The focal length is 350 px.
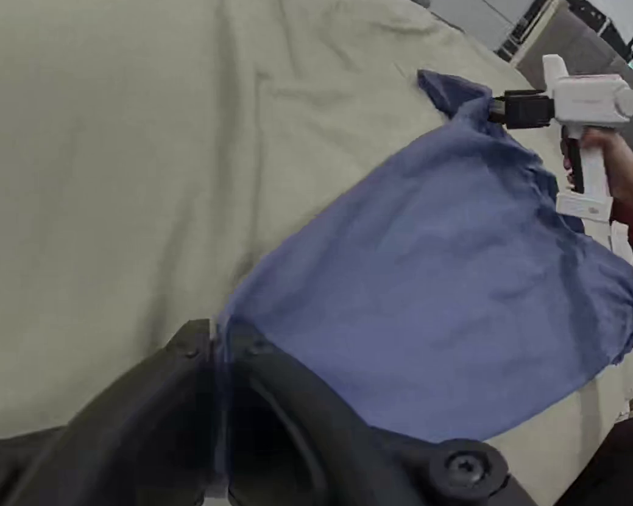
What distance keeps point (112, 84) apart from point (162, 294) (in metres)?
0.153

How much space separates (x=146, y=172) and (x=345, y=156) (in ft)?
0.508

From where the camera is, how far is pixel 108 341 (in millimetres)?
130

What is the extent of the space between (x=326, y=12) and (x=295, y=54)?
19.6 cm

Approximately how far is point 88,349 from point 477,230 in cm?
28.5

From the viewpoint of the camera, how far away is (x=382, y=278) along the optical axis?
21.5 cm

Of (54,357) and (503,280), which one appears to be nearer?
(54,357)

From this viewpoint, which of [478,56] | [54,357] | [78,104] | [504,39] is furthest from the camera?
[504,39]

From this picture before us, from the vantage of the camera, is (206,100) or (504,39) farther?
(504,39)

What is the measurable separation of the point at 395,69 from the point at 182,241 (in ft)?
1.325

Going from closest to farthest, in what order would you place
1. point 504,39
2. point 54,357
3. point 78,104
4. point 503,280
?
point 54,357 < point 78,104 < point 503,280 < point 504,39

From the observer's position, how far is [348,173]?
25.8 centimetres

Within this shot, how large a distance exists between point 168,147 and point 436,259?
7.72 inches

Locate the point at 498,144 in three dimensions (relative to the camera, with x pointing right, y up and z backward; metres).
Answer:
(0.216, 0.110, -0.361)

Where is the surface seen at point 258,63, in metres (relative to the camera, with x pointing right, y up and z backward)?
(-0.046, 0.171, -0.278)

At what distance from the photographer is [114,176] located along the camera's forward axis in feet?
0.527

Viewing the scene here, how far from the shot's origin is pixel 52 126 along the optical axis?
0.491 ft

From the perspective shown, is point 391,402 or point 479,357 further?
point 479,357

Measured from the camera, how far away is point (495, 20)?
263.2 centimetres

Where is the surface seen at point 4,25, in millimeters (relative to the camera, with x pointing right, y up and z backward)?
(-242, 177, -151)

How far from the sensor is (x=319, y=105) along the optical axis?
0.949ft

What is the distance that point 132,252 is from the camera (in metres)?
0.151

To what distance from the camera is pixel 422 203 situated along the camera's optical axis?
0.264 meters
